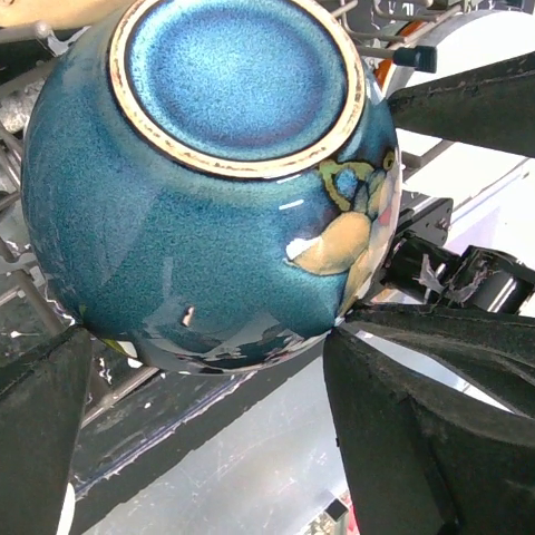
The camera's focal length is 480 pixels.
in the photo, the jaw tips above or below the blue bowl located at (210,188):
below
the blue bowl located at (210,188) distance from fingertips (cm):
6
